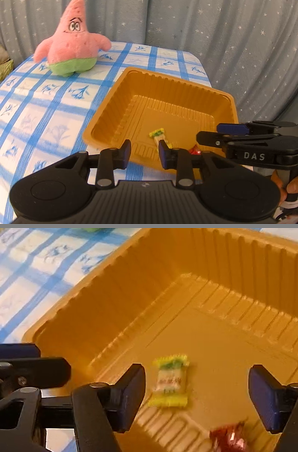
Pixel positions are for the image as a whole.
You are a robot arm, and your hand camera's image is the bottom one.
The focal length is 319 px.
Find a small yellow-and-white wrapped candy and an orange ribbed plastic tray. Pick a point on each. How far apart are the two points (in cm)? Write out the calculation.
Small yellow-and-white wrapped candy: at (170, 380), depth ≈ 25.5 cm
Orange ribbed plastic tray: at (283, 273), depth ≈ 26.1 cm
Difference in the image plane ≈ 12.9 cm
Depth difference = 26.1 − 25.5 = 0.6 cm
Total distance = √(difference in the image plane² + depth difference²) = √(12.9² + 0.6²) = 12.9 cm
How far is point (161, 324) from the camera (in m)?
0.320
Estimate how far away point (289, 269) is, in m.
0.254
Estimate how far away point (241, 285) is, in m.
0.309
